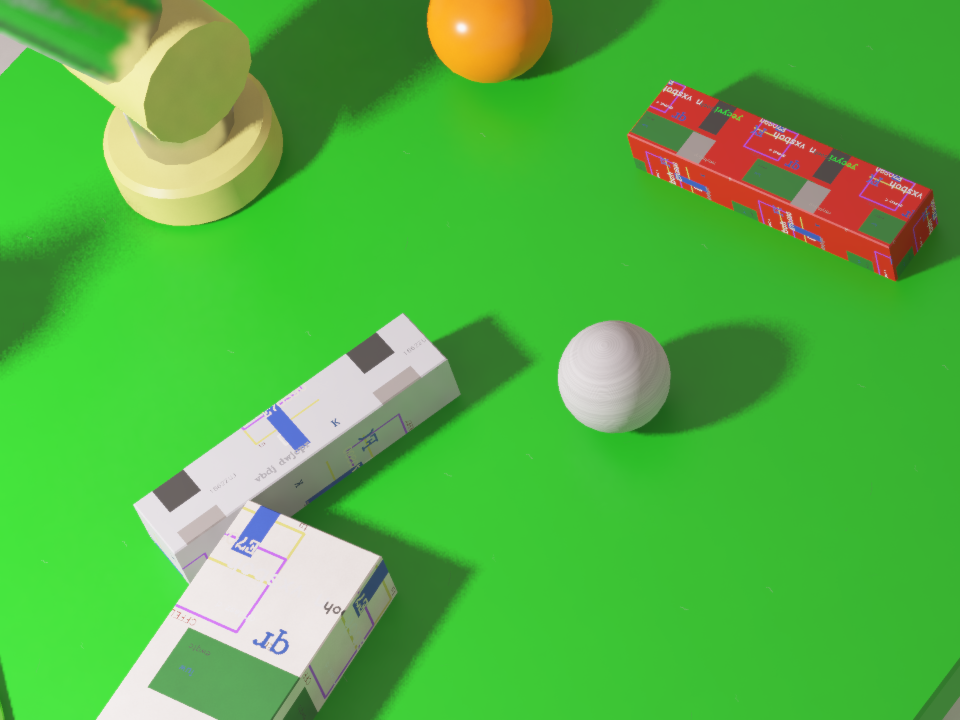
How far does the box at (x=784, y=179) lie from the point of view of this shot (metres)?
2.0
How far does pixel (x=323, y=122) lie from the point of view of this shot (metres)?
2.2
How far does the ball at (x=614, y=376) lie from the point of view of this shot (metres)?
2.0
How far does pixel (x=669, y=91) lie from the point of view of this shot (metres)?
2.1
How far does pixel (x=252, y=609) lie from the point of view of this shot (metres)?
2.0
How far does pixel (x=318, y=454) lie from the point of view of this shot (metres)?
2.0
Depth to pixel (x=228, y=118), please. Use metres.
2.1
